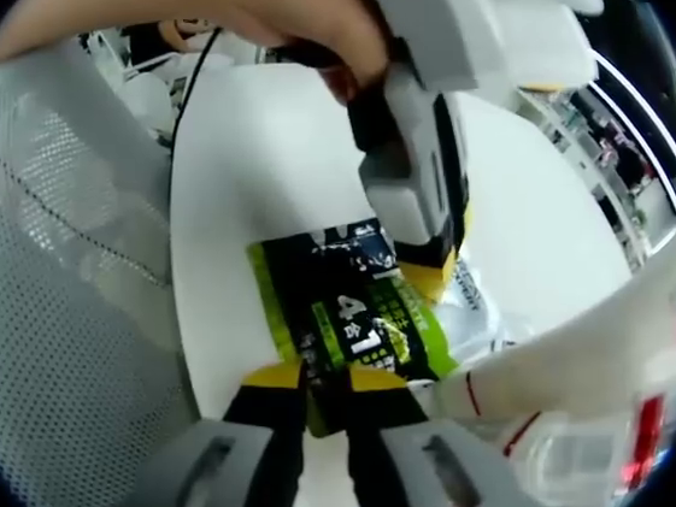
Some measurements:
- pixel (x=517, y=99) distance to camera (cm): 169
- pixel (x=334, y=304) distance to camera (cm): 14
- pixel (x=494, y=371) distance to camera (cm): 9
- pixel (x=441, y=140) distance to camera (cm): 12
- pixel (x=342, y=306) distance to camera (cm): 14
- pixel (x=392, y=282) distance to camera (cm): 16
- point-to-point distance pixel (x=489, y=375)–pixel (x=334, y=304) (cm): 9
- pixel (x=489, y=375) depth estimate (cm): 9
